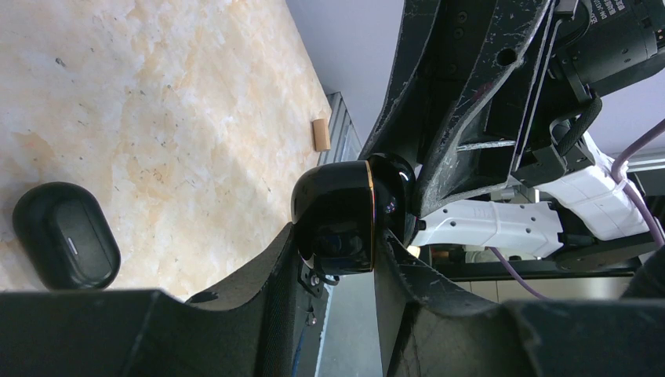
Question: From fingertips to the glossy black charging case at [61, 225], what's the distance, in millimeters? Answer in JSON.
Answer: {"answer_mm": 147}

